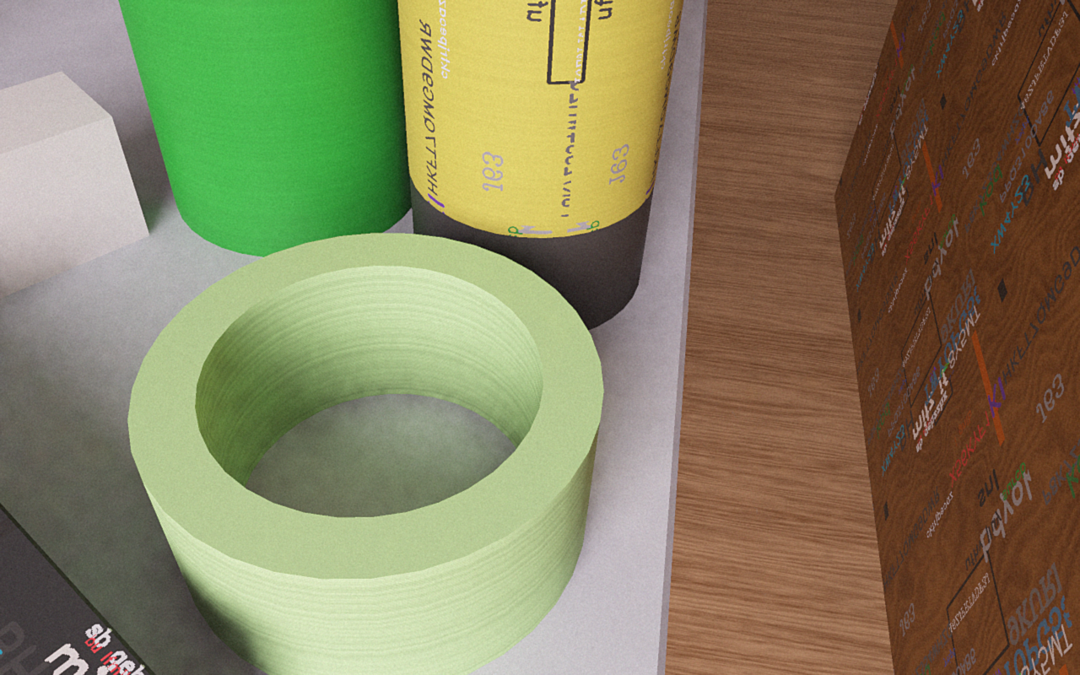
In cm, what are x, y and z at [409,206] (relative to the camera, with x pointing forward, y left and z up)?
(32.7, 4.7, 4.7)

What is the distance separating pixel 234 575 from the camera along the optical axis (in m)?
0.174

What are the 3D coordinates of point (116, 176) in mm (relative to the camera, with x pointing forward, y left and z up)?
(291, 135, 51)

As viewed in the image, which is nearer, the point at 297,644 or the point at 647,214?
the point at 297,644

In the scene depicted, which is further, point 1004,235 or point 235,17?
point 1004,235

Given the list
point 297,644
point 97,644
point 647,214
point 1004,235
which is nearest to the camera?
point 97,644

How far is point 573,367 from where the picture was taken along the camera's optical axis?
208 mm

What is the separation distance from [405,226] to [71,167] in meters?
0.105

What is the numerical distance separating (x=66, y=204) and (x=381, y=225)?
0.098m

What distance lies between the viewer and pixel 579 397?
20.2 centimetres

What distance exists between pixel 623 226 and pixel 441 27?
78mm

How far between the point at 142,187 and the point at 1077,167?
1.976 feet

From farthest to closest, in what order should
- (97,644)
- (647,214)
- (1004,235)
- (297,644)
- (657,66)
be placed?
(1004,235) → (647,214) → (657,66) → (297,644) → (97,644)

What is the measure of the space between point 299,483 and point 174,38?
12.9cm

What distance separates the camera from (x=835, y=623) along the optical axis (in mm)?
886

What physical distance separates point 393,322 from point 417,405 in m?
0.029

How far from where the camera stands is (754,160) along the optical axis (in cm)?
146.6

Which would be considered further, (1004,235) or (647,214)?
(1004,235)

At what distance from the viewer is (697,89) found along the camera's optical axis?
40.0 cm

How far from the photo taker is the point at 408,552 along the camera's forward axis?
172mm

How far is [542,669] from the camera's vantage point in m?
0.207

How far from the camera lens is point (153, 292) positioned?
0.291 metres

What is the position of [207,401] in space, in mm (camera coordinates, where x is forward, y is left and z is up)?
(207, 75, -14)
